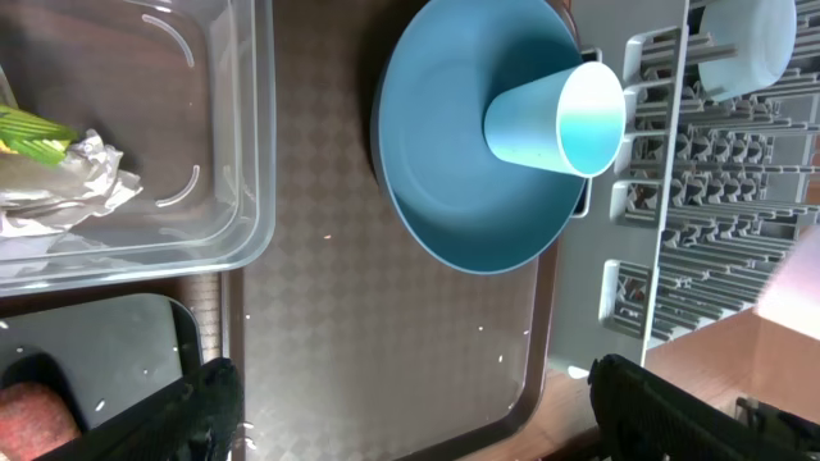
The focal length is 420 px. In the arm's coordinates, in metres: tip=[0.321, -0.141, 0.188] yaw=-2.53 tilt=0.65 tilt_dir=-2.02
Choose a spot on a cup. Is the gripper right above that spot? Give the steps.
Cup: pixel (556, 119)
Going straight down, the gripper lands at: (236, 242)
Error right in the picture ≈ 0.178 m
Error up in the picture ≈ 0.078 m
Picture right, in the arm's axes = (cos(yaw), sin(yaw)) = (cos(-2.53), sin(-2.53)) = (-0.819, -0.574)
Picture up, in the arm's axes = (-sin(yaw), cos(yaw)) = (0.574, -0.819)
Move = error right * picture right + error up * picture up = 0.178 * (-0.819, -0.574) + 0.078 * (0.574, -0.819) = (-0.101, -0.166) m
Target = tip + move = (0.321, -0.141) + (-0.101, -0.166) = (0.220, -0.307) m
Length of the move = sqrt((-0.101)^2 + (-0.166)^2) = 0.194 m
Lined up (within 0.02 m)? 0.194 >= 0.02, so no
